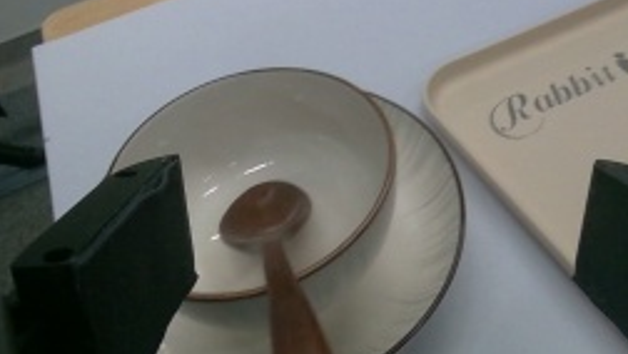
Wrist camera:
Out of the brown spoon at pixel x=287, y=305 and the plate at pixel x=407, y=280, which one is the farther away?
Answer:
Probably the plate.
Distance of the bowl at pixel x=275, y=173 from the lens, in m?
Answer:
Roughly 0.255 meters from the viewpoint.
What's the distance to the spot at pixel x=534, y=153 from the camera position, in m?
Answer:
Approximately 0.277 meters.
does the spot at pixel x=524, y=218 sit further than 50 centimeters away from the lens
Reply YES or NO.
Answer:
NO.
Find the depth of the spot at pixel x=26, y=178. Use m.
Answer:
Around 1.351 meters.
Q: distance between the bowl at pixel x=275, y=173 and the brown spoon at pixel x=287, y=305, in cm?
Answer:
approx 11.9 centimeters
